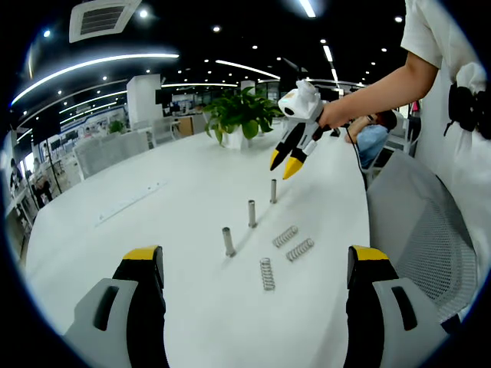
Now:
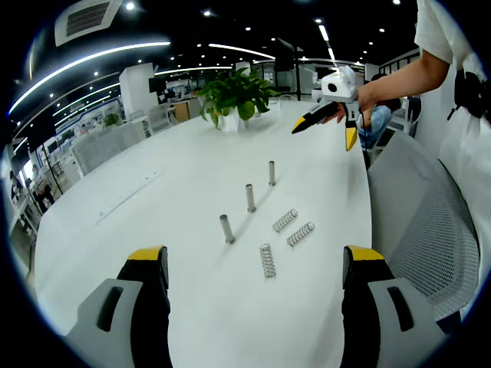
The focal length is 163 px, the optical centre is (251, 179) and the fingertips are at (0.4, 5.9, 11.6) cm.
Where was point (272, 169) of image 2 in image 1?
[274, 187]
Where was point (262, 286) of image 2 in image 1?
[261, 298]
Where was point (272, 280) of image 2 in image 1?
[271, 292]
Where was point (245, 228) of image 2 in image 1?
[245, 243]
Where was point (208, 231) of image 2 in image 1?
[209, 242]
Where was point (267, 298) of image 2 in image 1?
[265, 310]
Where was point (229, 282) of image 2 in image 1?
[228, 293]
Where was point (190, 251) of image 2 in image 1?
[190, 260]
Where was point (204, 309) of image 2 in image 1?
[202, 318]
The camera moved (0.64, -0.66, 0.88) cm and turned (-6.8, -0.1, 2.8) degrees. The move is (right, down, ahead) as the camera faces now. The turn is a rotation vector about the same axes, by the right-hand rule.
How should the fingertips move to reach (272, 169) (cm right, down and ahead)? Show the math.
Same point in image 1: (274, 187)
Lens distortion: small
With the camera's turn undone = (274, 187) rotated by (6.8, 0.1, -2.8) degrees = (274, 166)
Parallax in y = 166 - 169 = -3 px, too small to triangulate
Depth ~ 35.2 cm
Right of the camera ~ 4.5 cm
Down from the camera ~ -2.0 cm
Offset = (right, down, depth) - fingertips = (4.5, -2.0, 35.2) - (0.4, 5.9, 11.6) = (4.1, -7.9, 23.6) cm
Between the fingers? no
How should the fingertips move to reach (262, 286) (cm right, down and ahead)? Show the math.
Same point in image 1: (261, 298)
Lens distortion: too large to triangulate
Depth ~ 18.4 cm
Right of the camera ~ 1.5 cm
Down from the camera ~ 14.5 cm
Offset = (right, down, depth) - fingertips = (1.5, 14.5, 18.4) - (0.4, 5.9, 11.6) = (1.1, 8.6, 6.8) cm
Between the fingers? no
